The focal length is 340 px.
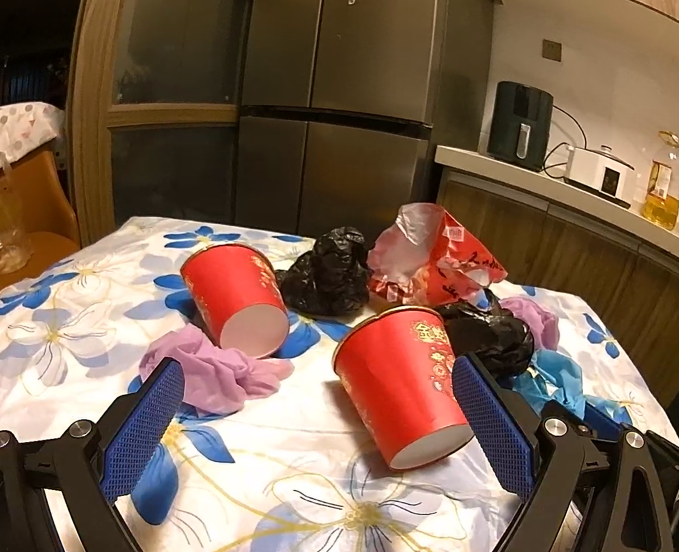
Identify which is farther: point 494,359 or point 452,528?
point 494,359

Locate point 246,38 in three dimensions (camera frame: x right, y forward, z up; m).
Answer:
(-0.342, 0.996, 0.908)

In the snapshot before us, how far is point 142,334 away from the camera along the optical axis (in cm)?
22.1

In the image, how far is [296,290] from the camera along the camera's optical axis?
0.291m

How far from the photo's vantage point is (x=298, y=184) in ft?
3.304

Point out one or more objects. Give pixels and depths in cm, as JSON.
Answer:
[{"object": "fridge", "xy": [338, 85], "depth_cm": 81.6}, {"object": "flowered table", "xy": [50, 335], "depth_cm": 18.4}, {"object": "chair", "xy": [49, 186], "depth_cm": 72.0}]

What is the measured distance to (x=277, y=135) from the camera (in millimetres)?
1002

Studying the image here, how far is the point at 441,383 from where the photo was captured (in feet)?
0.534

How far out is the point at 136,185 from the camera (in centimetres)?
93.4

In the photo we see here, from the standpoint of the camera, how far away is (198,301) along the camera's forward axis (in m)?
0.229

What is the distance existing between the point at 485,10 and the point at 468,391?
54.89 inches

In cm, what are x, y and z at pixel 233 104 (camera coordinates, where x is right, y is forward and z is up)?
(-40.9, 113.2, 67.6)

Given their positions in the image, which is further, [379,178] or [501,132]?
[501,132]

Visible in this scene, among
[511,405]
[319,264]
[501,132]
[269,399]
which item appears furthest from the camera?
[501,132]

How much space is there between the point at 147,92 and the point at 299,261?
3.238 feet

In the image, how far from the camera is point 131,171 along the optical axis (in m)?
0.895

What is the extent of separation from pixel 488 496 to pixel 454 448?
4.1cm

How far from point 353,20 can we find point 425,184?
0.512m
